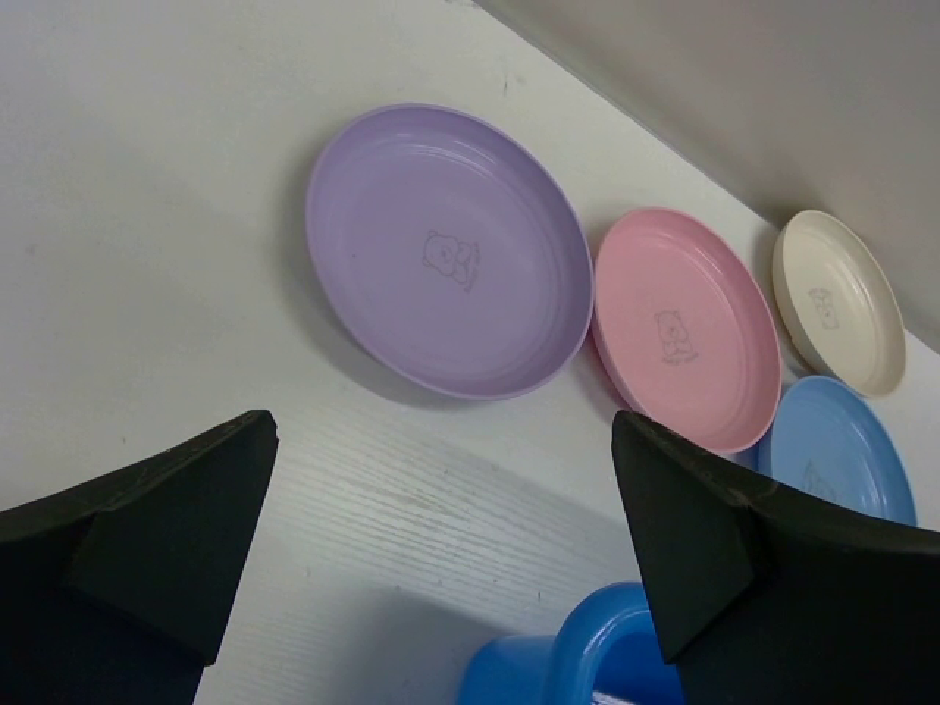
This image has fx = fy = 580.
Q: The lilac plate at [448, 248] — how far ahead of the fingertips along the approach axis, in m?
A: Roughly 0.21 metres ahead of the tips.
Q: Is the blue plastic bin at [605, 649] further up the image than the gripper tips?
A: No.
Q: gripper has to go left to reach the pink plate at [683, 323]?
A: no
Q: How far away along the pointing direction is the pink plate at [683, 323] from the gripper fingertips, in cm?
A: 23 centimetres forward.
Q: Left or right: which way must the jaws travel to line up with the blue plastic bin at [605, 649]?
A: Right, I think.
